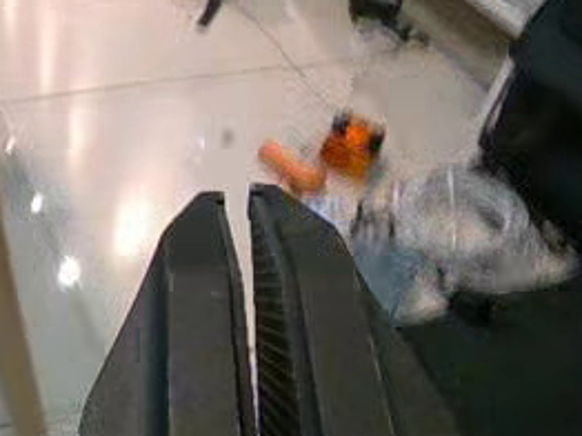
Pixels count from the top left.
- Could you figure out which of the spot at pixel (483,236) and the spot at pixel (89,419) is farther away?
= spot at pixel (483,236)
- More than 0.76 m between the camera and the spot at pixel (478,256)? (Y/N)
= Y.
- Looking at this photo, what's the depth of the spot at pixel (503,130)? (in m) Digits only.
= 1.4
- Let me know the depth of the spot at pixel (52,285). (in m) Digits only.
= 1.0
